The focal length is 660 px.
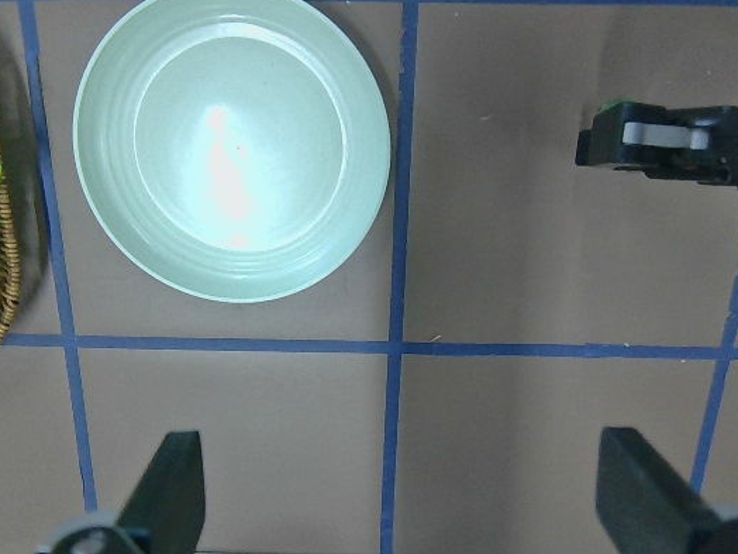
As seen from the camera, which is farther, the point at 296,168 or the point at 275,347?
the point at 275,347

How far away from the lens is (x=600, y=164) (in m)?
0.328

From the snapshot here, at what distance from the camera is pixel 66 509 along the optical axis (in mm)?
528

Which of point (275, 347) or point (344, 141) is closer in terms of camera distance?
point (344, 141)

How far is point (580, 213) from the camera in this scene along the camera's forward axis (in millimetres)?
449

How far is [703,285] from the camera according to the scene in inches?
18.39

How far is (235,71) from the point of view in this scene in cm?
41.1

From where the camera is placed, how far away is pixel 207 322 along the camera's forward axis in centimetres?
47.4

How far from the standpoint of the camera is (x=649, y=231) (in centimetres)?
45.4

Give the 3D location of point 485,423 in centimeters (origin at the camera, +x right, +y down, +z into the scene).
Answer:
(8.8, 11.1, 50.3)

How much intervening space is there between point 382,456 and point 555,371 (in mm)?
147

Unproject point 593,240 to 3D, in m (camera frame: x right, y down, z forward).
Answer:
(0.153, -0.025, 0.456)

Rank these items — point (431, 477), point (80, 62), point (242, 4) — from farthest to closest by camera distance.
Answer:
point (431, 477) → point (80, 62) → point (242, 4)

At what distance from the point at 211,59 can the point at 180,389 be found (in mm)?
239

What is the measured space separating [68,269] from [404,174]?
0.805ft

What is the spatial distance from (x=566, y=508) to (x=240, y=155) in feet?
1.220

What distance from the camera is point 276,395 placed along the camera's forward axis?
0.494 m

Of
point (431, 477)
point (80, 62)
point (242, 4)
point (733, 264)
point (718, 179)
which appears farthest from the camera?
point (431, 477)

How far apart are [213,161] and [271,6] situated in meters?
0.103

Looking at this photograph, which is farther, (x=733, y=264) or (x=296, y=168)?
(x=733, y=264)

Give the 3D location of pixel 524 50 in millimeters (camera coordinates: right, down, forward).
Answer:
(97, -141, 414)

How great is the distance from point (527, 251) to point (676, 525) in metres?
0.358

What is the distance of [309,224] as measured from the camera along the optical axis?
44.1 centimetres
